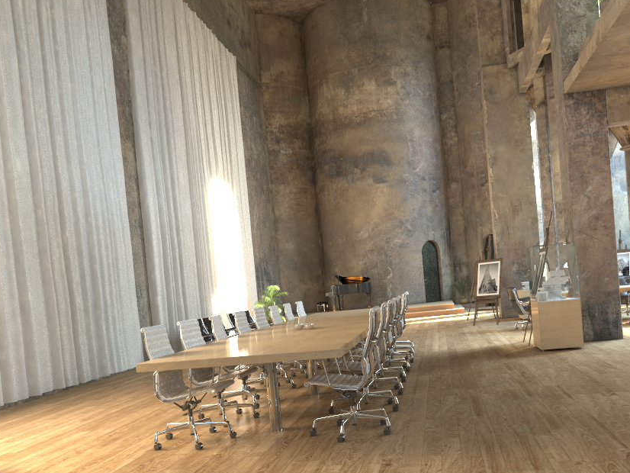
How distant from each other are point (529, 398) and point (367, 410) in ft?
5.62

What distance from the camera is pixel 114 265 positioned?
12022mm

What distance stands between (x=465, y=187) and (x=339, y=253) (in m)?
5.38

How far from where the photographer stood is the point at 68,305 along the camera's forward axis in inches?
407

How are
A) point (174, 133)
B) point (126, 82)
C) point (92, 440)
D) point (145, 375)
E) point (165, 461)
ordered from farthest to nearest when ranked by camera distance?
1. point (174, 133)
2. point (126, 82)
3. point (145, 375)
4. point (92, 440)
5. point (165, 461)

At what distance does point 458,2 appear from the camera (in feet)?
84.0

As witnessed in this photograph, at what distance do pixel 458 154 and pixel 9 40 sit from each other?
742 inches

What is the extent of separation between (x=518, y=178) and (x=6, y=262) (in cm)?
1266

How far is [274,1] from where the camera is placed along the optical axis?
25125mm

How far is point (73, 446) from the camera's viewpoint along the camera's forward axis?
5881 millimetres

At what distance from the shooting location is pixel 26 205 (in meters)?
9.75

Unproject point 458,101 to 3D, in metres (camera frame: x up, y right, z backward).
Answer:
(5.00, 5.37, -25.87)

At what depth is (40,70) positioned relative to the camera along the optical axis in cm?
1061

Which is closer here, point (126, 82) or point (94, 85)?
point (94, 85)

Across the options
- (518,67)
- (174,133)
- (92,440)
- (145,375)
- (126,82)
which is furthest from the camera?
(518,67)

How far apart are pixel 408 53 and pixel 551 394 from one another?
20.6m

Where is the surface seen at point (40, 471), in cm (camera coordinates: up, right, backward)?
(-181, -212, -503)

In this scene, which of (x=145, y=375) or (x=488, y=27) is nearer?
(x=145, y=375)

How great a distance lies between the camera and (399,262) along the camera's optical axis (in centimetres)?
2432

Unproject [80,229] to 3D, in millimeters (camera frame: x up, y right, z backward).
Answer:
(105, -3807, -11033)

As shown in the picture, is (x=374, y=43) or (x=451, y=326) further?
(x=374, y=43)

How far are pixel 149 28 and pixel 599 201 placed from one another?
10.1m

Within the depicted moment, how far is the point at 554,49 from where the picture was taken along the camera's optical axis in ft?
36.4
